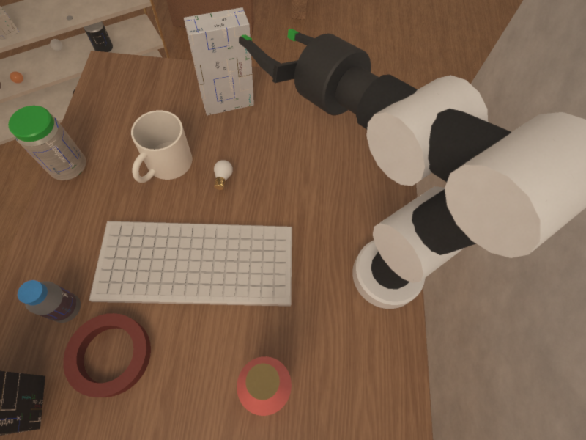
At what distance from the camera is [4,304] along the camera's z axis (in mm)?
586

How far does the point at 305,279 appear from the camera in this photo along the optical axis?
62.6 centimetres

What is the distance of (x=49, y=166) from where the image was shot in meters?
0.63

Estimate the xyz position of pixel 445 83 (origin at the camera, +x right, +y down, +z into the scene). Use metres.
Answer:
(0.154, -0.138, 0.395)

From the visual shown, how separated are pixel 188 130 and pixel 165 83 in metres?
0.13

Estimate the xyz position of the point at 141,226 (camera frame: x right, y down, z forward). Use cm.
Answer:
(-24.4, 1.1, 63.1)

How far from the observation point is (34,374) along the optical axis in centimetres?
54.8

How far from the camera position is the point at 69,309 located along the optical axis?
560mm

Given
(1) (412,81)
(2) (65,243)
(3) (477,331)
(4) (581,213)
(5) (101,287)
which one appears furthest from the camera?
(1) (412,81)

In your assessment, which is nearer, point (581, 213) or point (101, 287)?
point (581, 213)

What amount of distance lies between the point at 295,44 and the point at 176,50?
587 millimetres

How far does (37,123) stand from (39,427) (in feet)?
1.38

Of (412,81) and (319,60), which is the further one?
(412,81)

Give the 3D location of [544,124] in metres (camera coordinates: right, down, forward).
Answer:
(0.192, -0.073, 0.299)

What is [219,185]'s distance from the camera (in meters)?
0.66

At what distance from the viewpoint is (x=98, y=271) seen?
600mm

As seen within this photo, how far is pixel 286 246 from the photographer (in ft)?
2.08

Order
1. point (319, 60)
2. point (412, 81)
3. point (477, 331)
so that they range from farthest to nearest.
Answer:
point (412, 81) > point (477, 331) > point (319, 60)

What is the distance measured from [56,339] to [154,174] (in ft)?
0.97

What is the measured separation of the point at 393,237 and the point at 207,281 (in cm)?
29.8

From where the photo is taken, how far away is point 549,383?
1.669 feet

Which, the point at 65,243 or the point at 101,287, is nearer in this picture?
the point at 101,287

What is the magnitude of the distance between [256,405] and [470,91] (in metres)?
0.38
